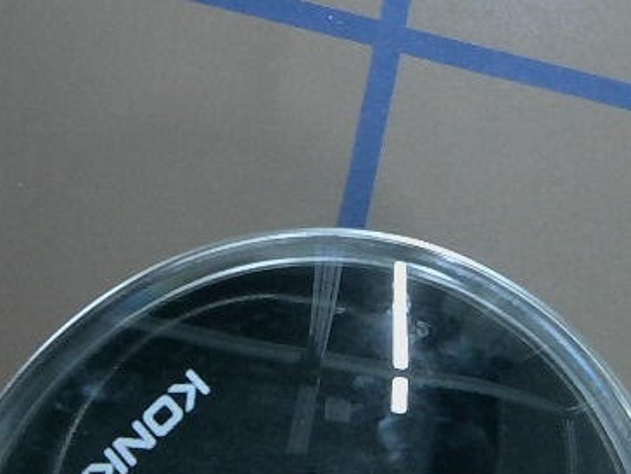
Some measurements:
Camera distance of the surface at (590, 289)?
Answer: 11 inches
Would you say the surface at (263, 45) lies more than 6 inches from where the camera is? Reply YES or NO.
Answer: YES
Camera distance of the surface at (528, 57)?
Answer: 12 inches
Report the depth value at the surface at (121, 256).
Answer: 11 inches
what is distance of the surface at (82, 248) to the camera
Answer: 10 inches
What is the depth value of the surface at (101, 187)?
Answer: 11 inches
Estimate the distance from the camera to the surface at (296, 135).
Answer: 11 inches
